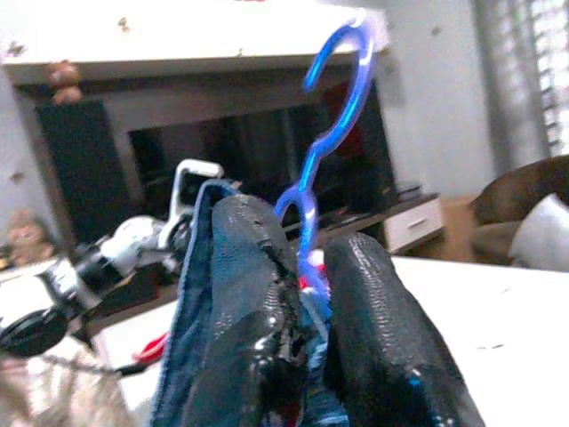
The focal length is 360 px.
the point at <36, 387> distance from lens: 0.782 m
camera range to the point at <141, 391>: 0.594 m
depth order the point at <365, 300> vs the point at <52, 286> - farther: the point at <52, 286>
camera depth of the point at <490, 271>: 0.756 m
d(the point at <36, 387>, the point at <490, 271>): 1.017 m
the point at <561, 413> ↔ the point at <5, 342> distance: 0.572 m
